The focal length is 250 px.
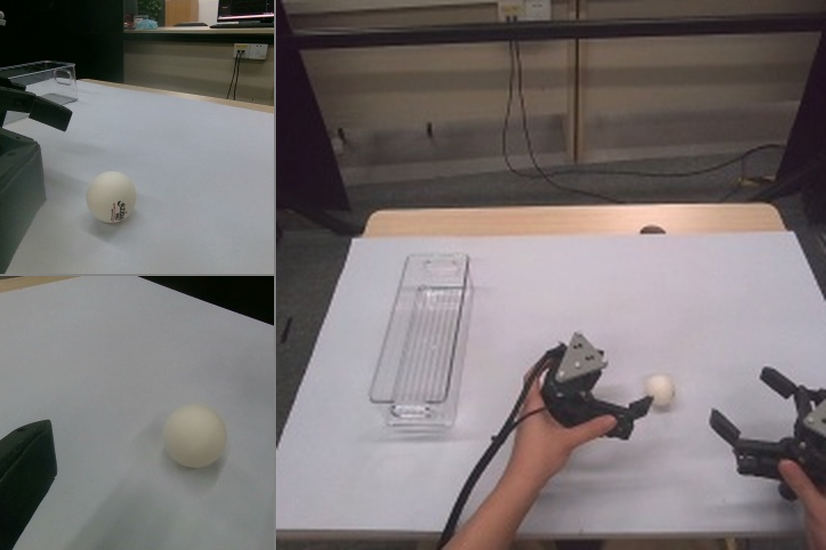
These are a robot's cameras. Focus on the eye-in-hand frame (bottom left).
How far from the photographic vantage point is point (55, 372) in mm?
224

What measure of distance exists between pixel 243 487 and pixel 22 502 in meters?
0.137

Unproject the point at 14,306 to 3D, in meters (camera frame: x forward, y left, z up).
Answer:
(0.307, 0.149, 0.130)

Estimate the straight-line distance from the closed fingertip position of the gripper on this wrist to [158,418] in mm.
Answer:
83

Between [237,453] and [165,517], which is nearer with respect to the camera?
[165,517]

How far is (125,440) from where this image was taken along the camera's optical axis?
17.6 cm

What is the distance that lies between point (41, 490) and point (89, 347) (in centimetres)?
20.5

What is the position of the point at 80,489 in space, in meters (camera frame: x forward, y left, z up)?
(0.147, 0.033, -0.045)

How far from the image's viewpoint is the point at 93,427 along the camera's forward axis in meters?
0.182

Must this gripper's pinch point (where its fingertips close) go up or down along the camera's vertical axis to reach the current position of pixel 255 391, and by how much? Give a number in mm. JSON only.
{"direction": "up", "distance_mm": 28}

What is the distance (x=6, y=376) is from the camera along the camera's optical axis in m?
0.212

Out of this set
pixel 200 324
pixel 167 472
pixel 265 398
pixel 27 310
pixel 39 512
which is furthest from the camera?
pixel 200 324

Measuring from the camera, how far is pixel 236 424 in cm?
19.9

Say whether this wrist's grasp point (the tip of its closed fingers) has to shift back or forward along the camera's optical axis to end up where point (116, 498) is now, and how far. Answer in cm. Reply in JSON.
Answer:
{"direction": "forward", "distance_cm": 3.3}

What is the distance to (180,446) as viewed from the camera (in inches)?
5.71

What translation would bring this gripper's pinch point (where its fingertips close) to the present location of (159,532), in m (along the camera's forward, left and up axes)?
(0.021, 0.002, -0.057)

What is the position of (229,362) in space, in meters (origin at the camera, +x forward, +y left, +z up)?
(0.267, -0.101, 0.056)

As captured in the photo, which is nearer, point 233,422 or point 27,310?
point 233,422

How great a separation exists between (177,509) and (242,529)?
3.8cm

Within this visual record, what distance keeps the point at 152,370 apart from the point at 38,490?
0.602 feet

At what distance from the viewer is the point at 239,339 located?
309mm

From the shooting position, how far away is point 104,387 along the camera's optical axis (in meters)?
0.215

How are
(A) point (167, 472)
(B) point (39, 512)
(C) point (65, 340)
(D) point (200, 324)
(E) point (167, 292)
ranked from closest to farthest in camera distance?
(B) point (39, 512) → (A) point (167, 472) → (C) point (65, 340) → (D) point (200, 324) → (E) point (167, 292)

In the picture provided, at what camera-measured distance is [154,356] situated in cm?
26.0

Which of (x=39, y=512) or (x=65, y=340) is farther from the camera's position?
(x=65, y=340)

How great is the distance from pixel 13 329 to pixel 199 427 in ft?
0.759
